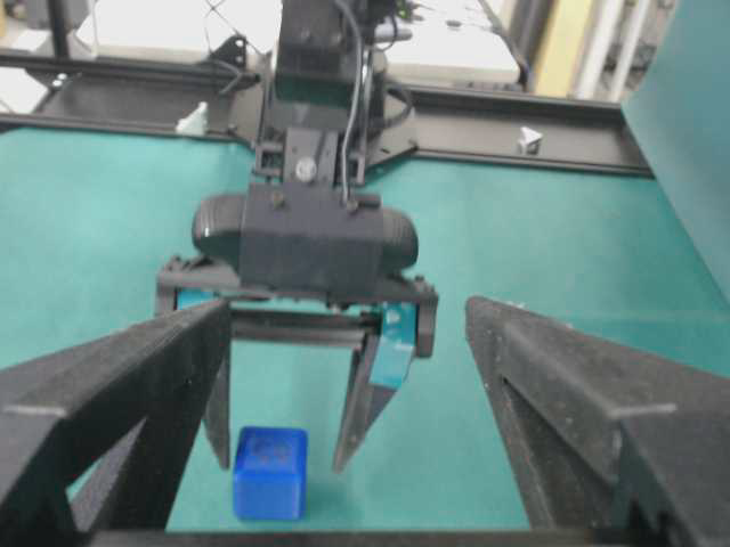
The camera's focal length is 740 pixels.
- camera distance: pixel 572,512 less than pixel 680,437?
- No.
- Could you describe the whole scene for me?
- A dark robot arm with a two-fingered gripper reaches over a green work surface, where a small blue block sits. Large dark gripper parts belonging to the camera's own arm fill the lower corners of the view. A dark frame runs along the far edge of the surface, with some white items and clutter beyond it.
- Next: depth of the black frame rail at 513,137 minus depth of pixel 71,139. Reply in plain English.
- It's 4.2 inches farther away.
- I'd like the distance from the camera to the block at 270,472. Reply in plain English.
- That's 14.9 inches.
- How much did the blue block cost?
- Can't tell from the photo.
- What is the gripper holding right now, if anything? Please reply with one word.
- Nothing
